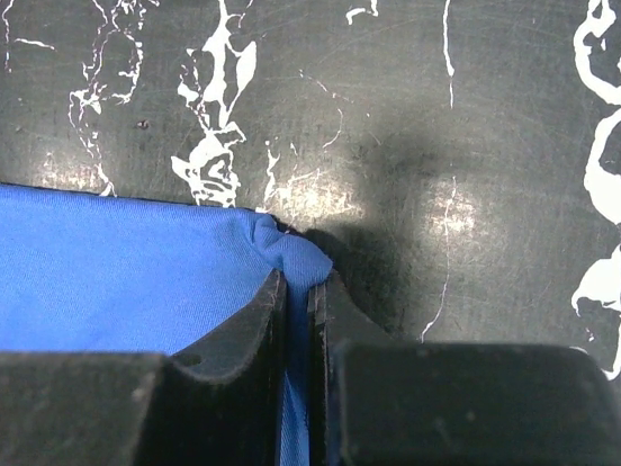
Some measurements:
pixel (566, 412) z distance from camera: 3.0 cm.
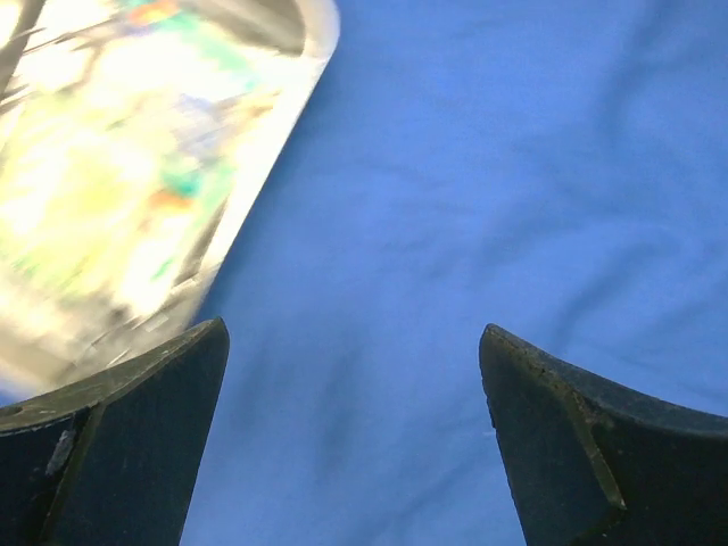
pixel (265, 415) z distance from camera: 26.3 cm.
